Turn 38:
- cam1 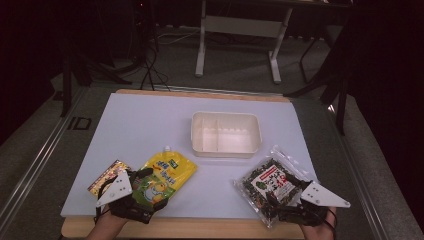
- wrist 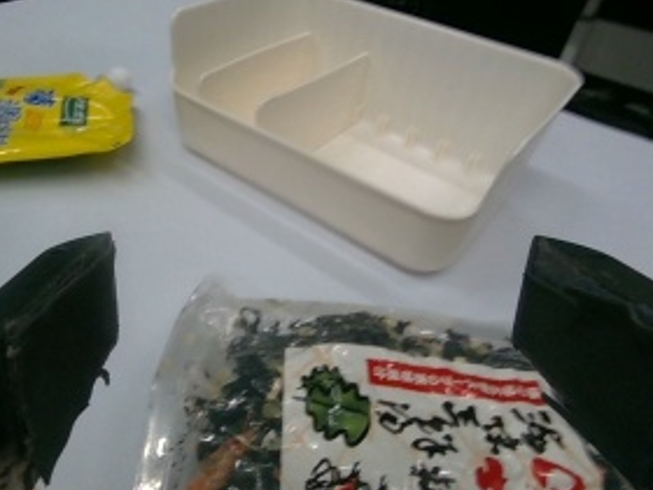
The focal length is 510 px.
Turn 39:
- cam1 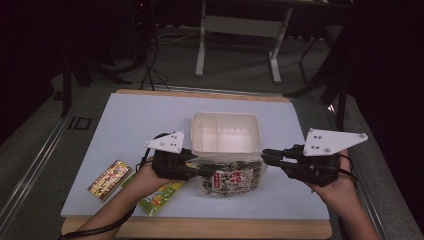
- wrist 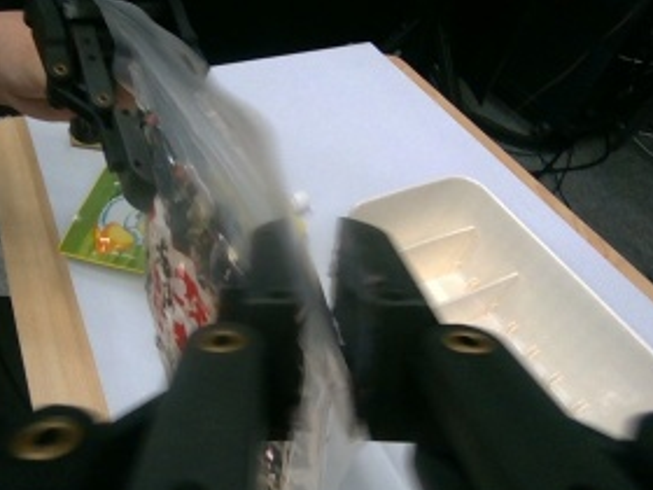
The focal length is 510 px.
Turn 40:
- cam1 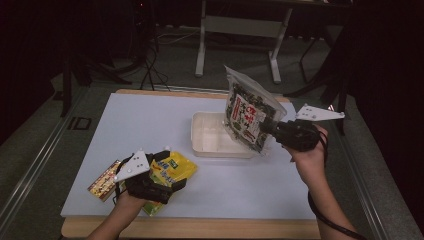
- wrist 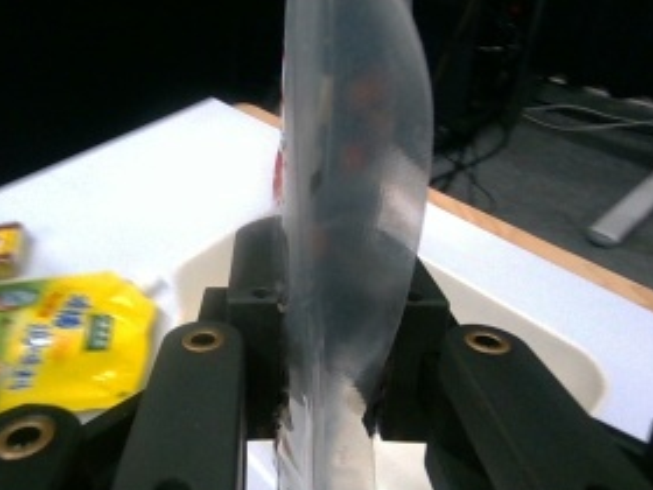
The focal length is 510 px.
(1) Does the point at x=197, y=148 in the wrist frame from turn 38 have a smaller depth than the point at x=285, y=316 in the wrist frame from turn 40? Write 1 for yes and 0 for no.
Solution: 0
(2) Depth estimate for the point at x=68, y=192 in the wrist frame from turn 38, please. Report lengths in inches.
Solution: 12.3
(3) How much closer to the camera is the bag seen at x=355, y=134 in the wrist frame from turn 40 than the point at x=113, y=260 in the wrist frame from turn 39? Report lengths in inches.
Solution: 13.8
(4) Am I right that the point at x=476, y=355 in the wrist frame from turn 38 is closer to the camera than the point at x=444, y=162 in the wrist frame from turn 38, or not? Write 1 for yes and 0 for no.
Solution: 1
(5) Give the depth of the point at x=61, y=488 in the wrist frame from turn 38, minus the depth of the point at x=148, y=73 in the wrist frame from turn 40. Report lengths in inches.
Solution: -44.8
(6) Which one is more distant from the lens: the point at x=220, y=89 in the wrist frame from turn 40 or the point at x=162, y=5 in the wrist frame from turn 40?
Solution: point at x=220, y=89 in the wrist frame from turn 40
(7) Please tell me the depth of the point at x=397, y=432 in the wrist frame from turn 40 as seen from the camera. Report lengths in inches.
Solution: 3.2
